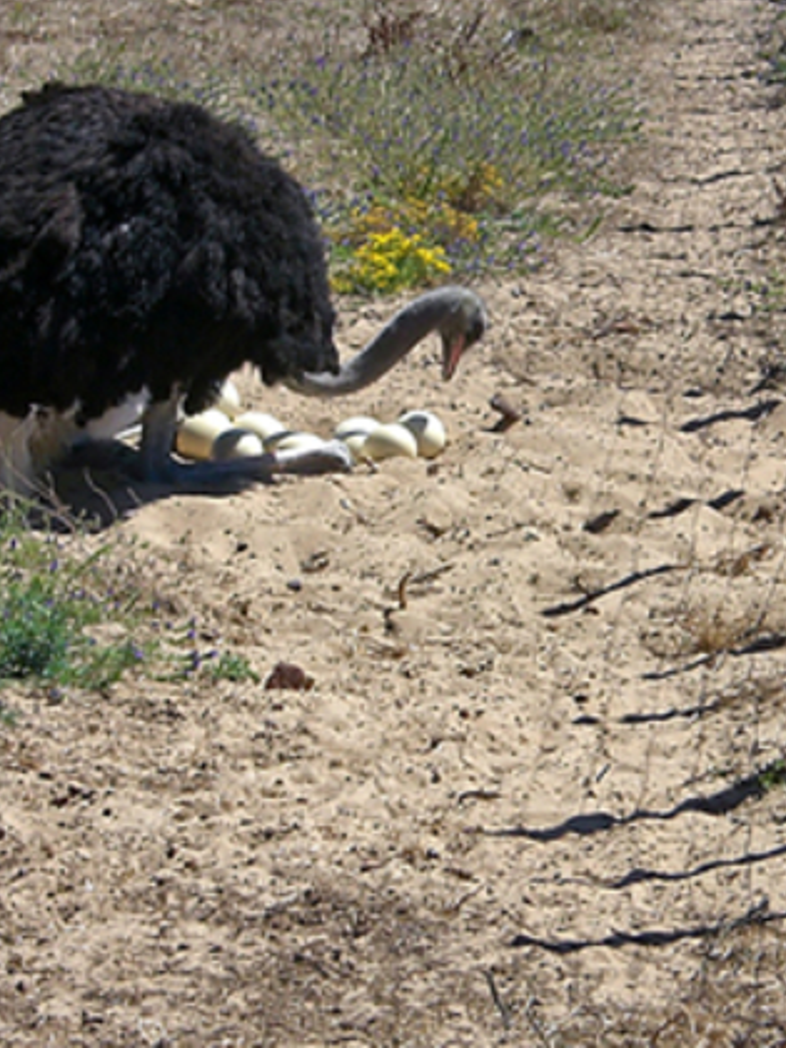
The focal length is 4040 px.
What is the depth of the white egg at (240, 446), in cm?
1509.4
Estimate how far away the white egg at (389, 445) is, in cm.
1481.2
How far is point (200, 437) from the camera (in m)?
15.39
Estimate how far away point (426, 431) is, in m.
14.96
